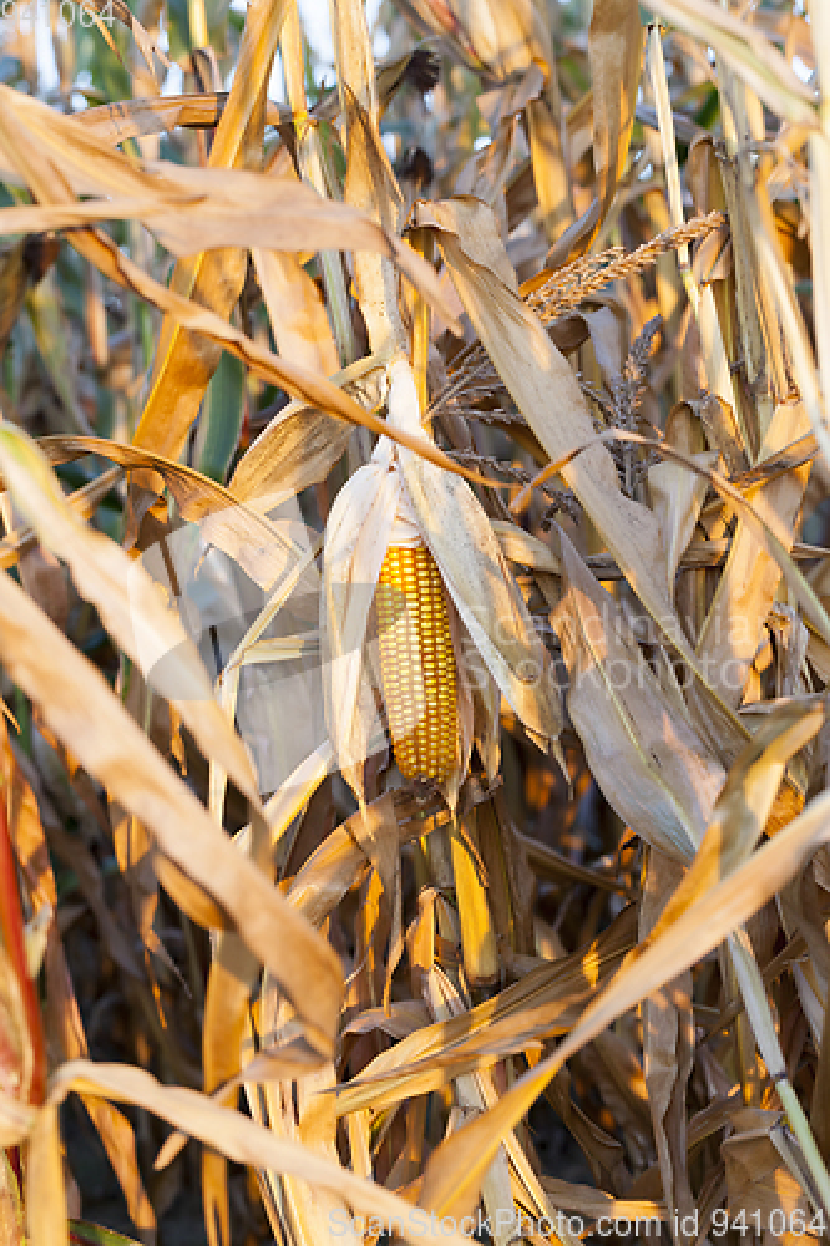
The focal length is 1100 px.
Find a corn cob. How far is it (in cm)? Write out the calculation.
Pixel: (417, 664)
Endpoints: (405, 546), (429, 778)
Size in the image = √((429 − 405)² + (778 − 546)²) = 233 px
True size ≈ 15.0 cm
Distance from the camera = focal length × true size ÷ size in the image = 1100 × 15.0 ÷ 233 = 70.8 cm
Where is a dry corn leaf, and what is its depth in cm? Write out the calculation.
Pixel: (552, 399)
Endpoints: (442, 205), (691, 664)
Size in the image = √((691 − 442)² + (664 − 205)²) = 522 px
True size ≈ 34.2 cm
Distance from the camera = focal length × true size ÷ size in the image = 1100 × 34.2 ÷ 522 = 72.1 cm
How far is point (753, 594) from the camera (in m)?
0.748
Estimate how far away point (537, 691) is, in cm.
71.6
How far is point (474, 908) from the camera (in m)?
0.813
